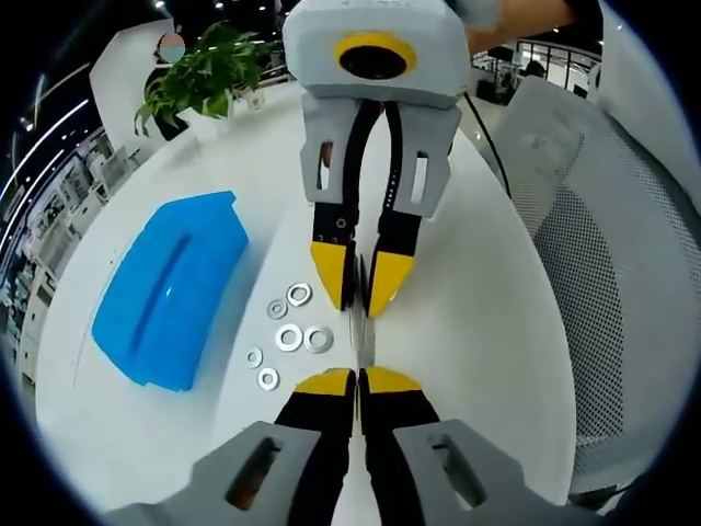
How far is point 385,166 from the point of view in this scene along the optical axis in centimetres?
26.5

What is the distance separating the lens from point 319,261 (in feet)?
0.44

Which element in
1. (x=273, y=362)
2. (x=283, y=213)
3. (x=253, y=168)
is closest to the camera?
(x=273, y=362)

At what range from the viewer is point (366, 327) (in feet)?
0.48

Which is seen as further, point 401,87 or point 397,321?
point 397,321

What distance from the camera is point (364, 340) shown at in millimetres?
140

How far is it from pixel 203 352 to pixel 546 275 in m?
0.29

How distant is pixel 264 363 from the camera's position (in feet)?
0.44

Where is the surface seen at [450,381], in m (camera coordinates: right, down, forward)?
(0.057, 0.070, 0.116)

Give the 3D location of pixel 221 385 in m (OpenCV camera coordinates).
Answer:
(-0.092, 0.084, 0.125)

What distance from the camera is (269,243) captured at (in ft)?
0.66

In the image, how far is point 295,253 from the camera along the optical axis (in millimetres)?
191

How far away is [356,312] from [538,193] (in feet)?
0.82

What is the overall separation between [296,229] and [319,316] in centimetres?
9.3

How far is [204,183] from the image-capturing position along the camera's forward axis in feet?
1.02

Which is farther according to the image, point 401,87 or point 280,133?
point 280,133

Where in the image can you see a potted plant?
(208, 77)

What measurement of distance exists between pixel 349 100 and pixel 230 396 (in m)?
0.19

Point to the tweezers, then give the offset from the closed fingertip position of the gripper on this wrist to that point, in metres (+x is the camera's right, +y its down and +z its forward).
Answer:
(359, 329), offset (0.000, -0.016, 0.030)
